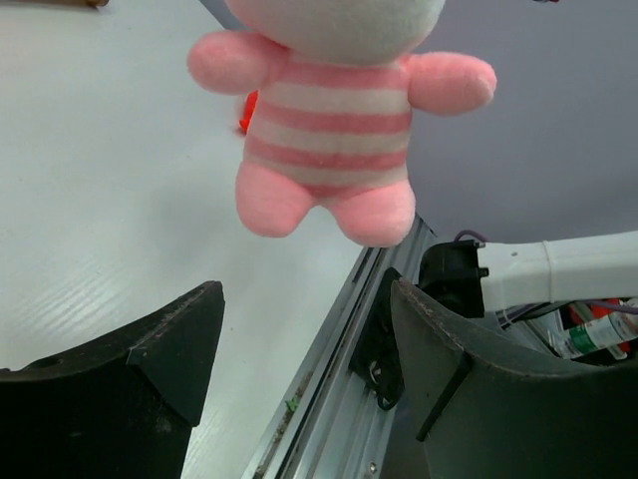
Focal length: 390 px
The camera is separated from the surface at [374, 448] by 40.2 cm.
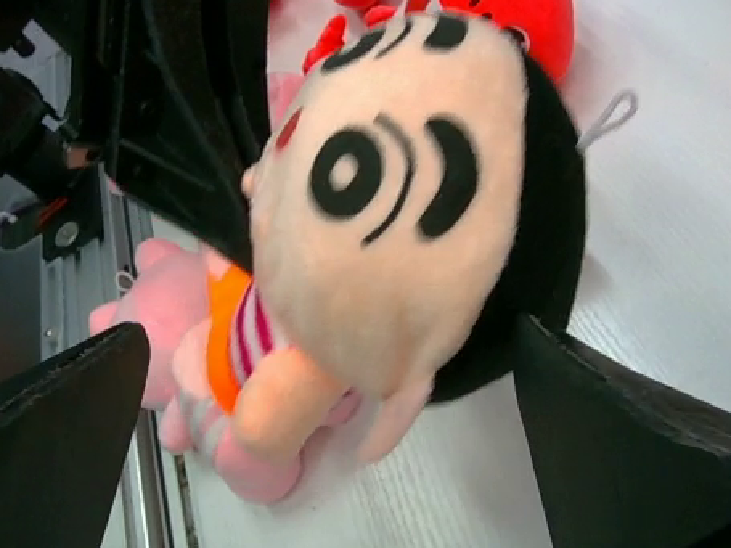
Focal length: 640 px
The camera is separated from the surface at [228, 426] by 34.4 cm.
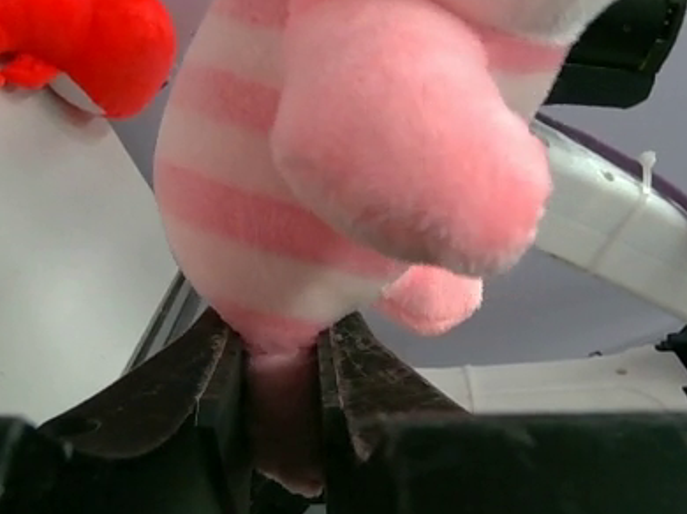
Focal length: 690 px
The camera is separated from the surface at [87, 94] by 51.3 cm.
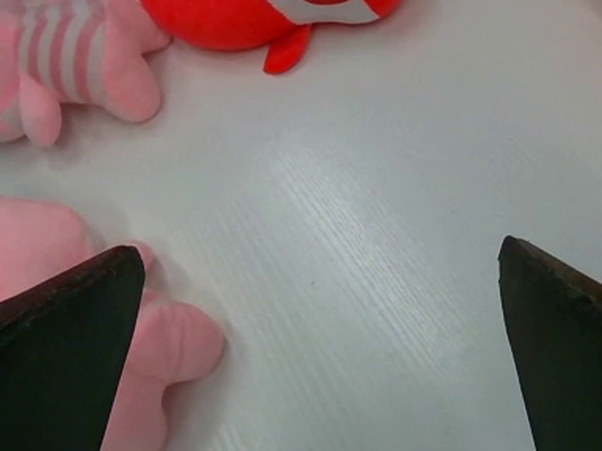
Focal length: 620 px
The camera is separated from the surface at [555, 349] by 11.0 cm.
